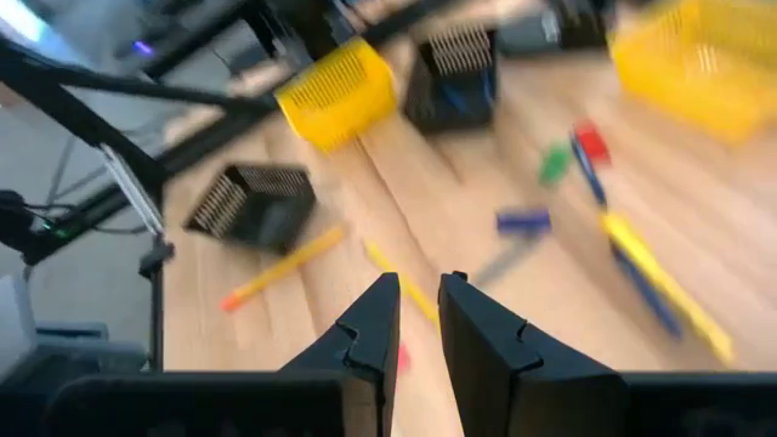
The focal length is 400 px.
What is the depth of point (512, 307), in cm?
34.9
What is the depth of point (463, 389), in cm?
8.5
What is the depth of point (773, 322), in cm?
27.7
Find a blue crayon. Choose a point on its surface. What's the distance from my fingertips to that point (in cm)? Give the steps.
Where the fingertips would meet: pixel (423, 289), depth ≈ 10.9 cm
Blue crayon: pixel (662, 311), depth ≈ 30.1 cm
Ahead = object depth - fingertip depth = 30.1 - 10.9 = 19.2 cm
Right of the fingertips ≈ 20.3 cm
Down from the fingertips ≈ 5.0 cm
Total distance = √(ahead² + right² + down²) = √(19.2² + 20.3² + 5.0²) = 28.4 cm
